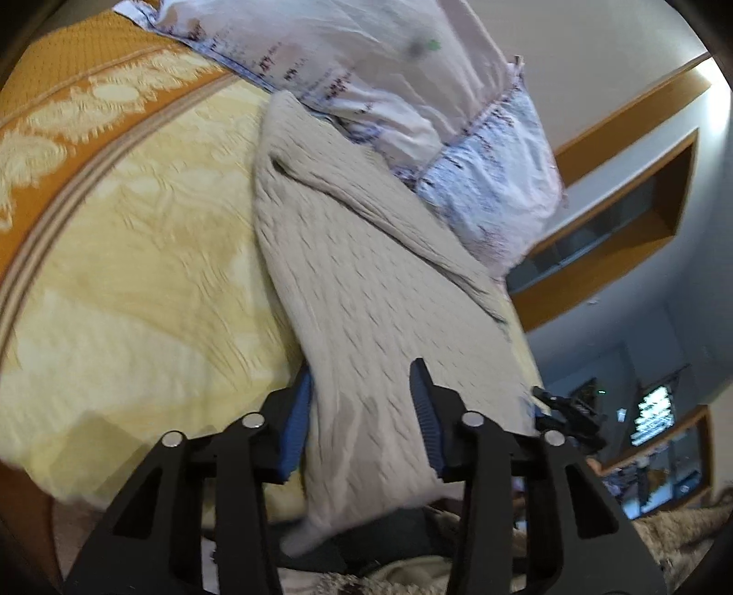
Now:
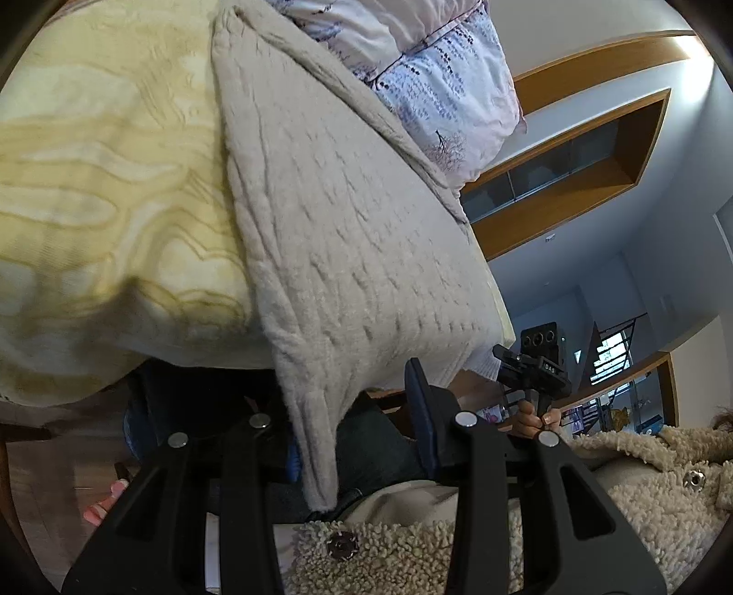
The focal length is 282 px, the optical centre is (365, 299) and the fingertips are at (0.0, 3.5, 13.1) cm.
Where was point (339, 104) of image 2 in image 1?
[383, 239]
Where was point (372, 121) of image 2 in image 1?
[416, 249]
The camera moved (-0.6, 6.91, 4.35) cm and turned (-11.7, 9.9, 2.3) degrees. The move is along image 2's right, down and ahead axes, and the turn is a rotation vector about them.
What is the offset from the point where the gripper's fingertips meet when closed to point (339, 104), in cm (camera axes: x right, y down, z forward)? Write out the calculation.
Match in image 1: (383, 239)
Lens distortion: too large to triangulate
Estimated depth ≈ 20.5 cm
Right of the camera ≈ -2.2 cm
Down from the camera ≈ -17.2 cm
From the fingertips = (right, down, depth) - fingertips = (-2.2, -17.2, 20.5) - (0.0, 3.5, 13.1) = (-2.2, -20.7, 7.4) cm
Would closing now pinch that exact spot? no
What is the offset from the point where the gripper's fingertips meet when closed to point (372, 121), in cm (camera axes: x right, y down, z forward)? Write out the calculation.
Match in image 1: (416, 249)
Lens distortion: too large to triangulate
Estimated depth ≈ 26.0 cm
Right of the camera ≈ 0.8 cm
Down from the camera ≈ -19.1 cm
From the fingertips = (right, down, depth) - fingertips = (0.8, -19.1, 26.0) - (0.0, 3.5, 13.1) = (0.8, -22.6, 12.9) cm
Would closing now pinch that exact spot? no
